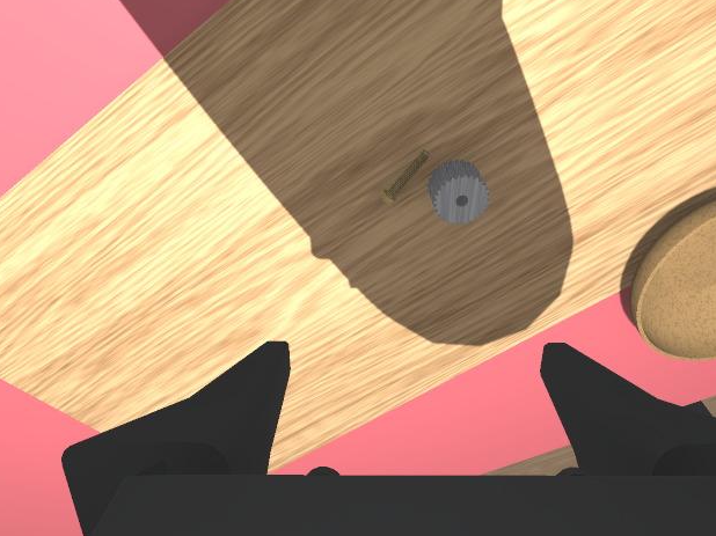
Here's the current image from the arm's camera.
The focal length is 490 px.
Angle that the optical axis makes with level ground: 53°
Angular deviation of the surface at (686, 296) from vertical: 67°
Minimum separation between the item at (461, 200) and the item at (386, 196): 9 mm
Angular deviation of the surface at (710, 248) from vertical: 90°
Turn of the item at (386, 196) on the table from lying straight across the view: 53°
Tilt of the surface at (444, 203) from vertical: 90°
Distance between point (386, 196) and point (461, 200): 46 mm
